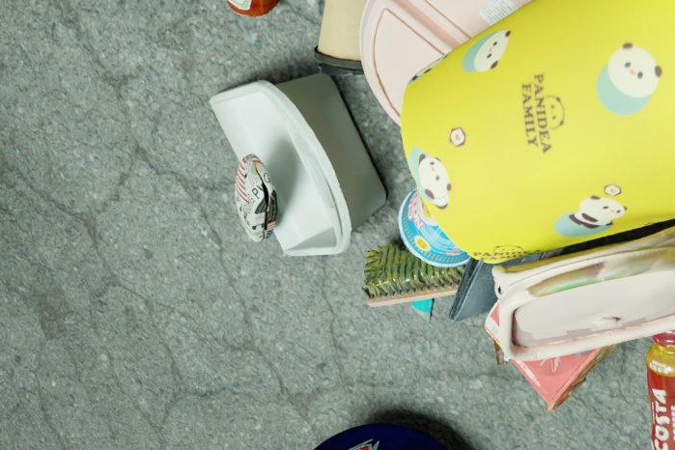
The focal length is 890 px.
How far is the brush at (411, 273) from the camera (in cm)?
99.0
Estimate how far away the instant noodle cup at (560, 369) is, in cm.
89.7
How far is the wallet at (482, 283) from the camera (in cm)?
92.7
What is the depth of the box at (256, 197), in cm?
104.3
